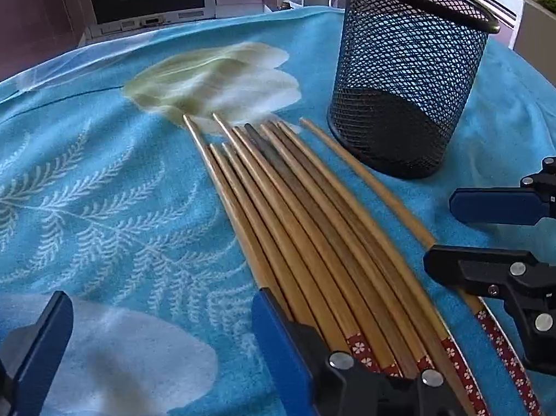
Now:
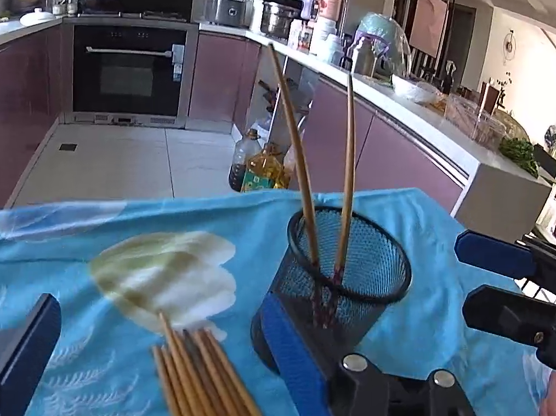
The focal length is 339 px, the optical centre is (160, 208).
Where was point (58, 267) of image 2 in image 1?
[88, 98]
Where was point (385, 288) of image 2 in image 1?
[471, 47]
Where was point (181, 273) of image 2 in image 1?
[232, 77]
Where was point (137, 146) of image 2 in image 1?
hidden
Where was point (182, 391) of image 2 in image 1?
[259, 192]
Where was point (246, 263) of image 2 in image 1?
[304, 60]
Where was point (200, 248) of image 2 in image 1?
[249, 54]
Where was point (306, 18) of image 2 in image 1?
out of view
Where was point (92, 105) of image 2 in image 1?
[115, 14]
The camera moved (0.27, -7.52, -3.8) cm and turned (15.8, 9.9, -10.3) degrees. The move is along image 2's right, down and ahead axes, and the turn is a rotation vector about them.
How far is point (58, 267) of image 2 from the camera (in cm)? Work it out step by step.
In image 1: (88, 98)
Lens distortion: too large to triangulate
Depth by eye: about 26.8 cm
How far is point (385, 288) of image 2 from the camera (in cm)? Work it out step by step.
In image 1: (471, 47)
Lens distortion: too large to triangulate
Depth by eye: about 18.4 cm
